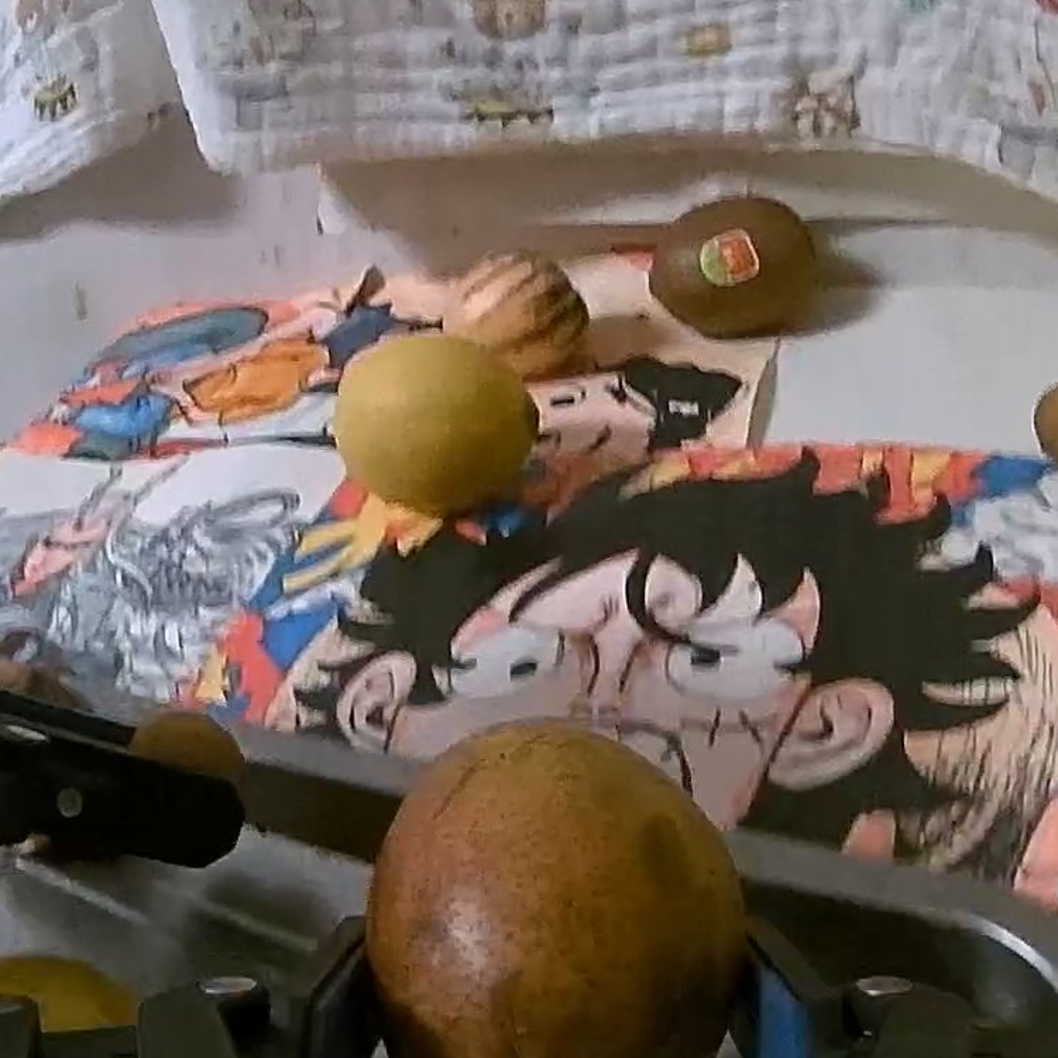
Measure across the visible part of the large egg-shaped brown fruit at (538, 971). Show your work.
True size ≈ 4.2 cm
Edges: (376, 980), (742, 961)
Size in pixels = sqrt((742 - 376)^2 + (980 - 961)^2) = 366 px
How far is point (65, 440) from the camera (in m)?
0.437
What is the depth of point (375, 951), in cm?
11.9
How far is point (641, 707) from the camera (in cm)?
24.1
